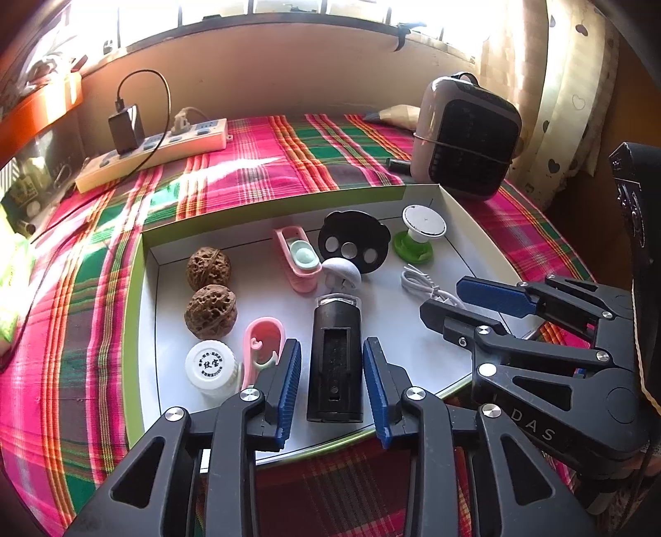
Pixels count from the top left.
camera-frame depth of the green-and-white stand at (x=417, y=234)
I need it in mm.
161 mm
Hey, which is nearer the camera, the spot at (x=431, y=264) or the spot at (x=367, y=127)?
the spot at (x=431, y=264)
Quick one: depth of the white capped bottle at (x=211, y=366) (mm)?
106 mm
